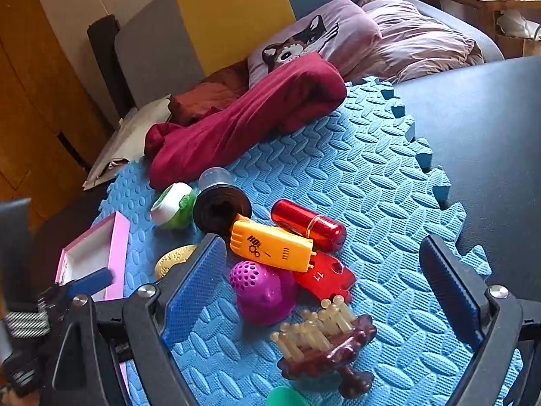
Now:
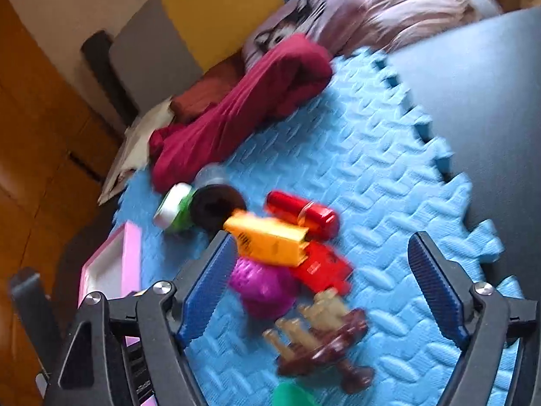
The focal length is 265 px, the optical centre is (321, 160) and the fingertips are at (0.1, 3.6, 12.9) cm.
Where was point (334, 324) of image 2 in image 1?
[345, 328]
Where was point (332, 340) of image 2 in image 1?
[343, 342]
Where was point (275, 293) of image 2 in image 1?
[279, 297]
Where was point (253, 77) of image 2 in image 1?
[266, 88]
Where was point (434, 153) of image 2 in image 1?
[433, 183]
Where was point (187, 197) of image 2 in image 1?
[190, 195]
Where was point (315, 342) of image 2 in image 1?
[327, 343]
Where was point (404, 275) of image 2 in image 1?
[403, 289]
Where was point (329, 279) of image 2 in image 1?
[333, 288]
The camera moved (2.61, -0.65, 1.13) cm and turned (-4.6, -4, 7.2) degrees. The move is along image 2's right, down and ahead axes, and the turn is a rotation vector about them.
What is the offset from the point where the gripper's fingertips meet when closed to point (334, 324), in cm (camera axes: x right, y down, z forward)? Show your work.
Same point in image 1: (345, 328)
Lens distortion: too large to triangulate
Estimated depth ≈ 12.1 cm
Right of the camera ≈ 0.7 cm
Down from the camera ≈ 8.7 cm
From the fingertips = (right, down, depth) − fingertips = (0.7, 8.7, 12.1) − (0.1, 3.6, 12.9) = (0.6, 5.1, -0.8) cm
Would the fingertips close on that exact spot? no
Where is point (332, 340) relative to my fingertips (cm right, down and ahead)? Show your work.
Same point in image 1: (343, 342)
Lens distortion: too large to triangulate
Estimated depth ≈ 11.0 cm
Right of the camera ≈ 0.5 cm
Down from the camera ≈ 9.0 cm
From the fingertips = (right, down, depth) − fingertips = (0.5, 9.0, 11.0) − (0.1, 3.6, 12.9) = (0.4, 5.4, -1.9) cm
Would the fingertips close on that exact spot? no
